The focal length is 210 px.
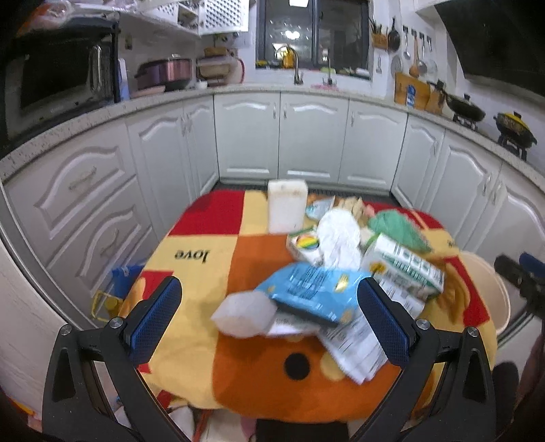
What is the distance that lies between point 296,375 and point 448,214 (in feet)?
3.650

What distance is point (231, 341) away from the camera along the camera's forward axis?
20.0cm

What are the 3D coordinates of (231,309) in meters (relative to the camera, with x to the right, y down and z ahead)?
(-0.037, 0.085, 0.189)

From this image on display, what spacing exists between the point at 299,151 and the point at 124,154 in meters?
1.147

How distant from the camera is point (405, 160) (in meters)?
1.242

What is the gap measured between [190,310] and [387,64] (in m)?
2.228

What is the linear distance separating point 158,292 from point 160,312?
0.034 feet

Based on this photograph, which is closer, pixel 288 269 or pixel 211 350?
pixel 211 350

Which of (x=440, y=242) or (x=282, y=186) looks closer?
(x=282, y=186)

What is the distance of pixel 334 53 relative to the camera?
1433 millimetres

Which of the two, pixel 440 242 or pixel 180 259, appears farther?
pixel 440 242

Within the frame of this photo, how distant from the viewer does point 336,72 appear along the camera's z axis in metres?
1.486

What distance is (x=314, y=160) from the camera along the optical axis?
1.442 meters

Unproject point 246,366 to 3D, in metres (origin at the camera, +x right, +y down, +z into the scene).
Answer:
(-0.024, 0.147, 0.176)

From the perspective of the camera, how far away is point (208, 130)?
4.093ft

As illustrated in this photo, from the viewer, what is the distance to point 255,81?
1.572m

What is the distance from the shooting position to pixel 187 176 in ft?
3.416
